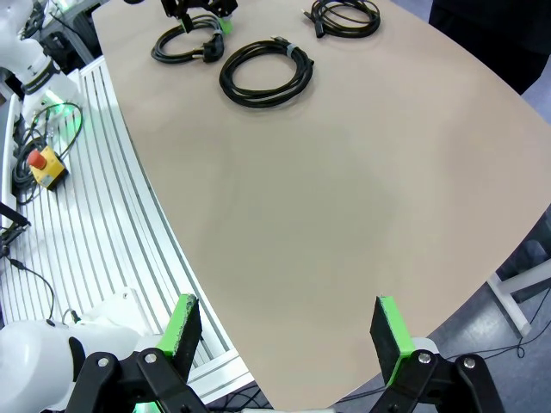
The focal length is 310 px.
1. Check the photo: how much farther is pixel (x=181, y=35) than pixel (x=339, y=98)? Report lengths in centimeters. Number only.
13.0
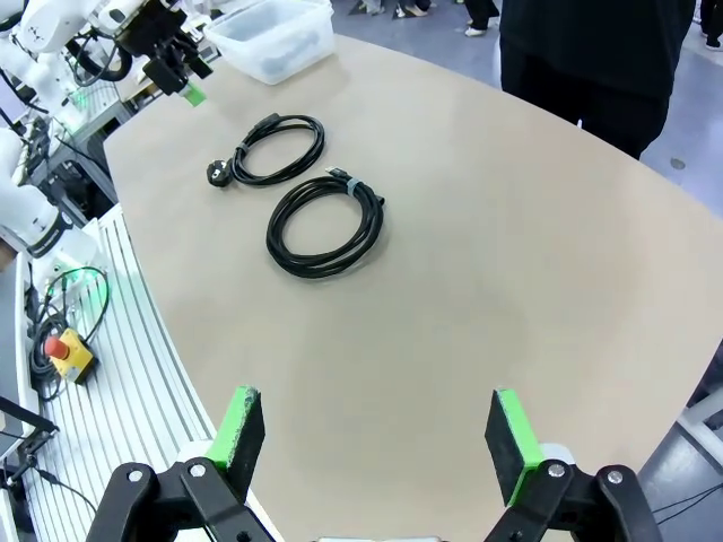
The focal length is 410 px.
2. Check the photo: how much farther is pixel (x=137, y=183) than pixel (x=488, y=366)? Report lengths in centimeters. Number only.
33.4
